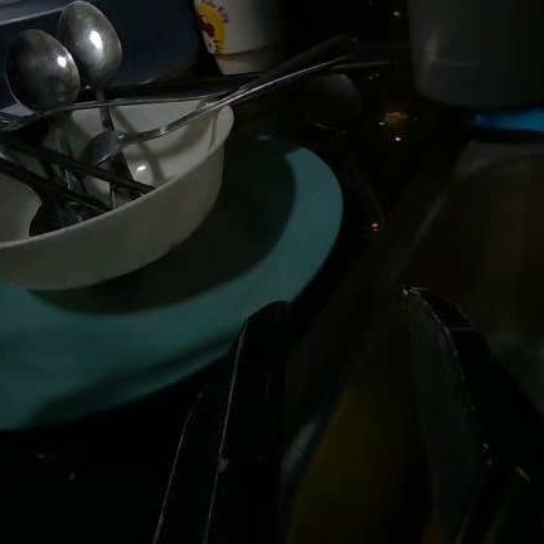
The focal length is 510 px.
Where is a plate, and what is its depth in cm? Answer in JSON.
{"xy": [1, 355], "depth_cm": 21.6}
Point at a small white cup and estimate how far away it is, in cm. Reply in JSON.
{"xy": [237, 5], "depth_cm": 45.5}
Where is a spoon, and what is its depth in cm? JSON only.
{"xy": [86, 30], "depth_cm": 29.2}
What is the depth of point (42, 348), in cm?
21.8
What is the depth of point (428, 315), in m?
0.09
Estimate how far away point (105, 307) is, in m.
0.23
